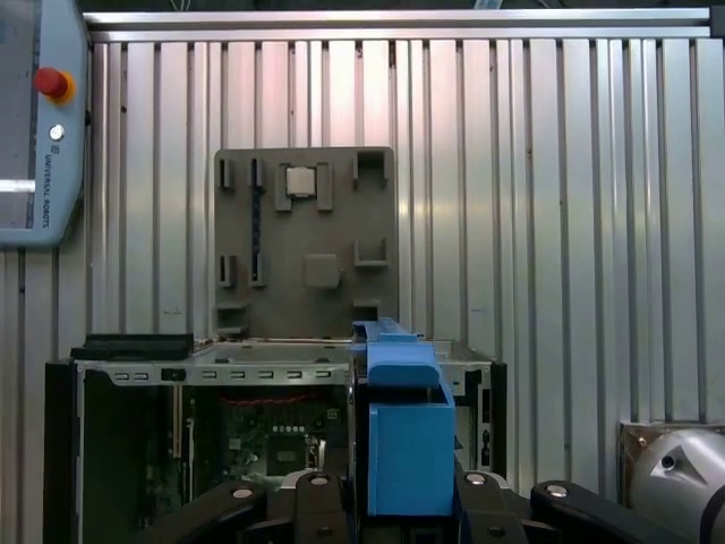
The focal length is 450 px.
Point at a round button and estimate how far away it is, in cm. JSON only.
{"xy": [51, 84], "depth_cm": 47.0}
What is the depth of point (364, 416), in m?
0.118
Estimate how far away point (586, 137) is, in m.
0.531
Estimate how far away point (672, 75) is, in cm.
53.4
